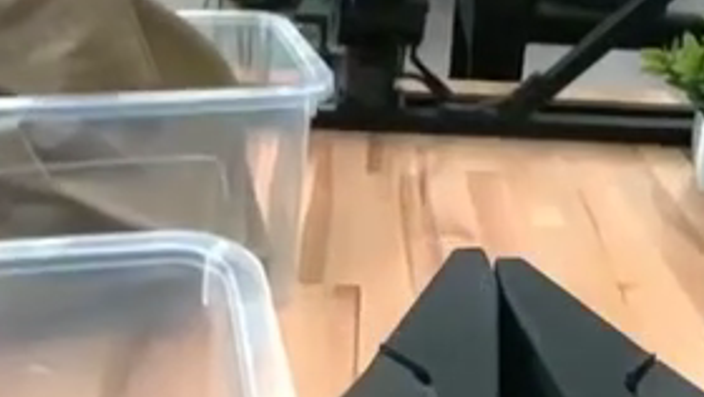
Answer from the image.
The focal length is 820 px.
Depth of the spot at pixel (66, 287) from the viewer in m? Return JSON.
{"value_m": 0.28}

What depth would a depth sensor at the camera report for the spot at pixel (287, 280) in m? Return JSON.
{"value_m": 0.54}

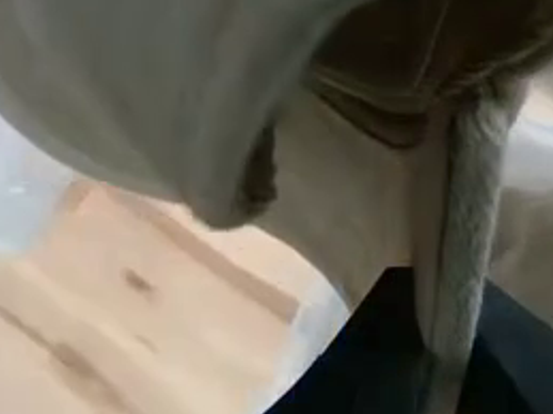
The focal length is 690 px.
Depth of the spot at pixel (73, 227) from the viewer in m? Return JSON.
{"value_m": 0.51}

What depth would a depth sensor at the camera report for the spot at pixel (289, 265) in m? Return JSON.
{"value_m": 0.46}

